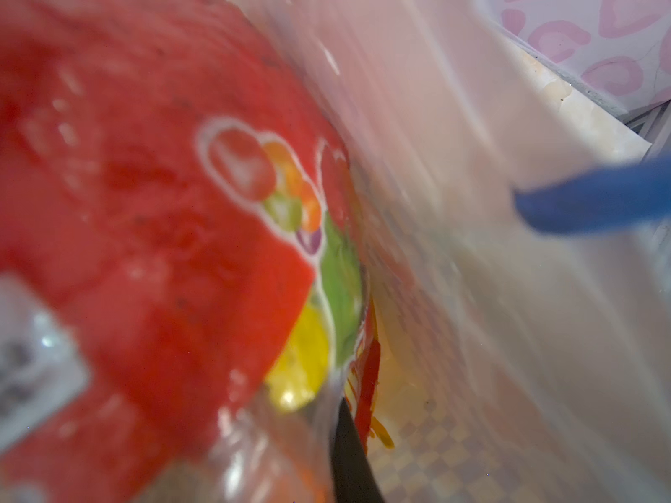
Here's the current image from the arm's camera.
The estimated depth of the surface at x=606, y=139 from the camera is 33.7 cm.
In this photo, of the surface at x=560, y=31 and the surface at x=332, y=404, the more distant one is the surface at x=560, y=31.
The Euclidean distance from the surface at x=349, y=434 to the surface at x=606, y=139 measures 43.1 cm.
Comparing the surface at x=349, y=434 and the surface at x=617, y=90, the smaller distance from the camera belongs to the surface at x=349, y=434.
